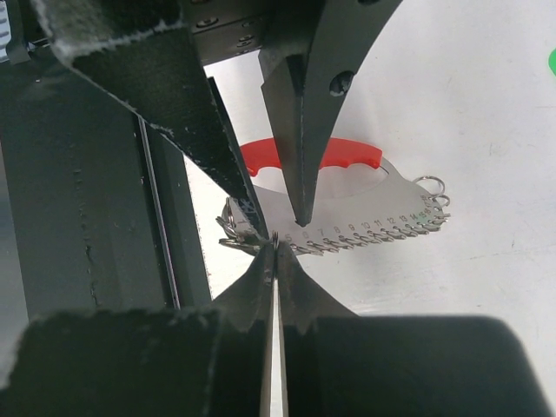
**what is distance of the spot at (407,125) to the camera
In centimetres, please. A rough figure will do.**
In this image, the depth of the spot at (407,125) is roughly 25 centimetres.

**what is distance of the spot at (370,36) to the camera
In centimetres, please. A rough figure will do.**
In this image, the depth of the spot at (370,36) is roughly 8 centimetres.

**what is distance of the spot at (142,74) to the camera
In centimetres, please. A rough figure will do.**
In this image, the depth of the spot at (142,74) is roughly 6 centimetres.

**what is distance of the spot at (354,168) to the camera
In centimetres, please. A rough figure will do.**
In this image, the depth of the spot at (354,168) is roughly 25 centimetres.

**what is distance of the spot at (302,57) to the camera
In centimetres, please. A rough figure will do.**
In this image, the depth of the spot at (302,57) is roughly 8 centimetres.

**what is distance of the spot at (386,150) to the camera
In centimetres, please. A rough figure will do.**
In this image, the depth of the spot at (386,150) is roughly 25 centimetres.

